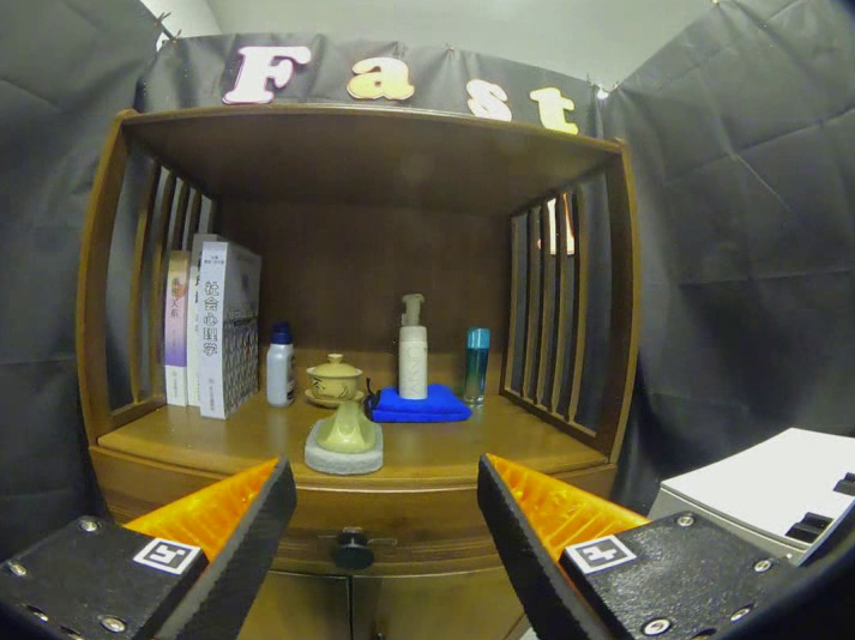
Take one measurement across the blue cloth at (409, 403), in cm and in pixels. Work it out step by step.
Real size ~ 11.7 cm
Edge pixels: (375, 405), (461, 402)
Apparent size = sqrt((461 - 375)**2 + (405 - 402)**2) = 86 px
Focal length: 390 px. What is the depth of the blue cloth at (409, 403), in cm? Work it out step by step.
Depth = focal length * real size / apparent size = 390 * 11.7 / 86 = 53.1 cm
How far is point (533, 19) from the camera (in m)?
1.223
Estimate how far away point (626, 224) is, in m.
0.338
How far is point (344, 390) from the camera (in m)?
0.533
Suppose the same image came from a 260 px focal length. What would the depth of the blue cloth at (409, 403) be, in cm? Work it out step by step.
Depth = focal length * real size / apparent size = 260 * 11.7 / 86 = 35.4 cm
